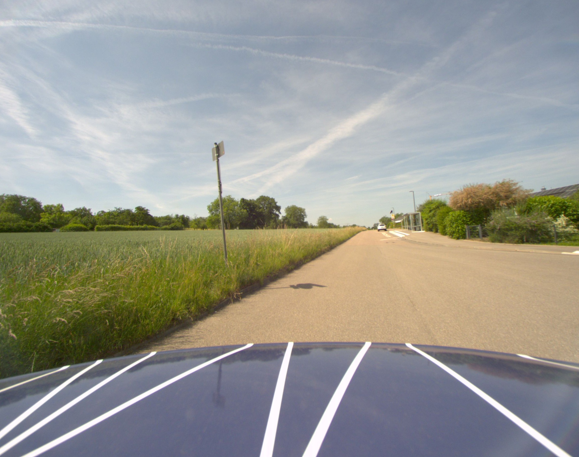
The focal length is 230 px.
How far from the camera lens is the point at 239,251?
6.81 m

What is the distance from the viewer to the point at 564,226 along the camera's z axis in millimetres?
13769

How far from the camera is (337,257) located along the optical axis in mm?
12593

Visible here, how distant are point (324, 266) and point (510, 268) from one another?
6.63 meters

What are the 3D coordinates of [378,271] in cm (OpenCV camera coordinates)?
(320, 158, 826)

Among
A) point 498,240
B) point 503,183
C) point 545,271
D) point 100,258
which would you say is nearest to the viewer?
point 100,258

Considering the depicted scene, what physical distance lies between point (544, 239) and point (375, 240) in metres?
12.0

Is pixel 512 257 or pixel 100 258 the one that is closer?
pixel 100 258

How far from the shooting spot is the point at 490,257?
35.9 feet

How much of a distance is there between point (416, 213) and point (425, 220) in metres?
2.43

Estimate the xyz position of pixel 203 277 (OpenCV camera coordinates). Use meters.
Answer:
(-1.89, 1.08, 5.04)

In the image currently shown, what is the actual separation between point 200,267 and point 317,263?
6207mm

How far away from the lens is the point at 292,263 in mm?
8491

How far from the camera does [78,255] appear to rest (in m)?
5.83

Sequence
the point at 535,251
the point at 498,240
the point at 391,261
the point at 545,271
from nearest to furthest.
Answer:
1. the point at 545,271
2. the point at 391,261
3. the point at 535,251
4. the point at 498,240

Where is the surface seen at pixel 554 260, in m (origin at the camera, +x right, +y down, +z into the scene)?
(11.36, 1.39, 9.71)

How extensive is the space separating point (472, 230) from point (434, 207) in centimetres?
618

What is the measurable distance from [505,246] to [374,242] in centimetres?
961

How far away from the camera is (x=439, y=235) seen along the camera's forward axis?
22919 mm

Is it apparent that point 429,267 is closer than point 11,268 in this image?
No

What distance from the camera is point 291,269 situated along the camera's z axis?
27.1ft

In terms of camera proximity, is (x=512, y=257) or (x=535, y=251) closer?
(x=512, y=257)

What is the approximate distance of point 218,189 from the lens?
545cm
